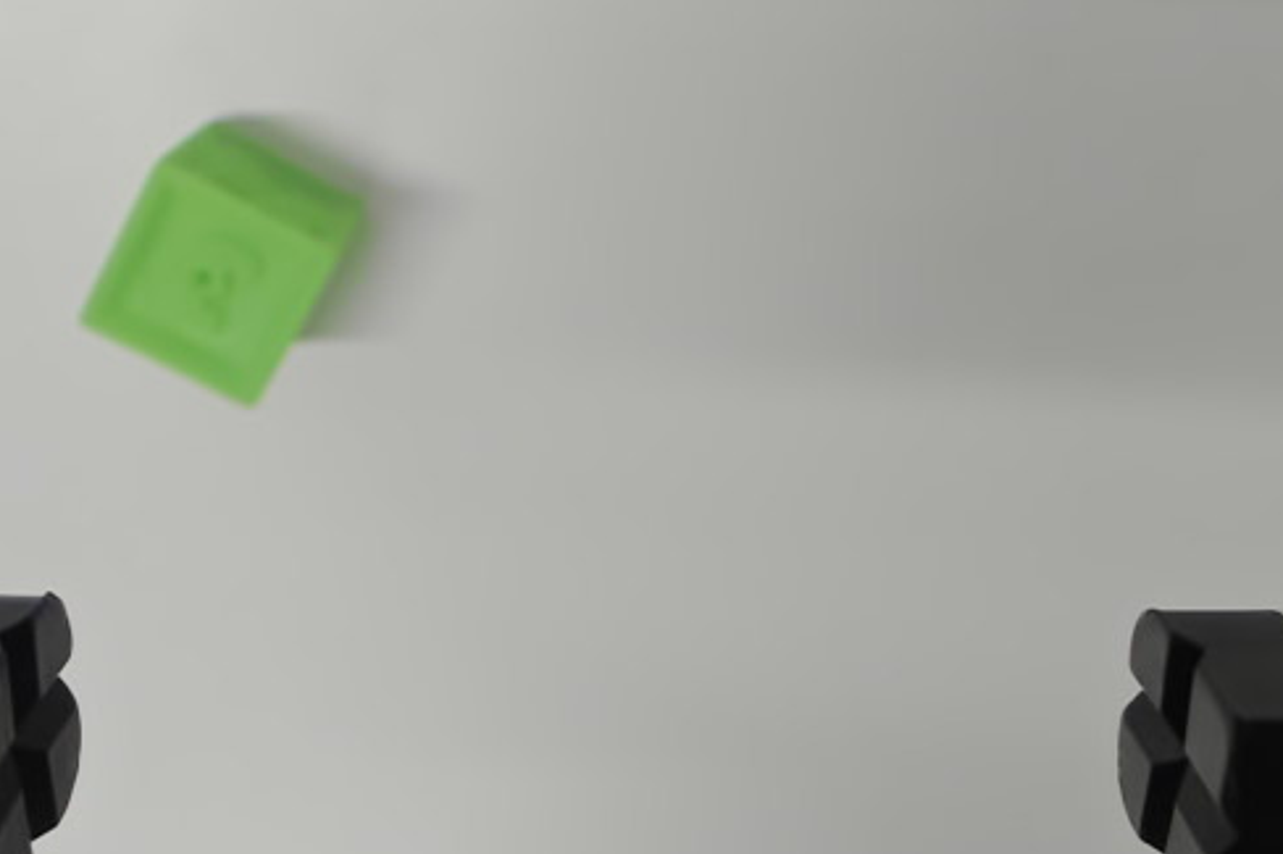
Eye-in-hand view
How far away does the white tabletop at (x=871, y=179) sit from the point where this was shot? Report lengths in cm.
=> Roughly 42.3 centimeters.
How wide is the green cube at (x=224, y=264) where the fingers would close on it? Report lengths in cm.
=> Something like 5.6 centimeters.
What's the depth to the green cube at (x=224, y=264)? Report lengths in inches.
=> That's 14.7 inches.
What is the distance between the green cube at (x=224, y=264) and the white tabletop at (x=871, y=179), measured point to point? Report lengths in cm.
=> Roughly 19.8 centimeters.
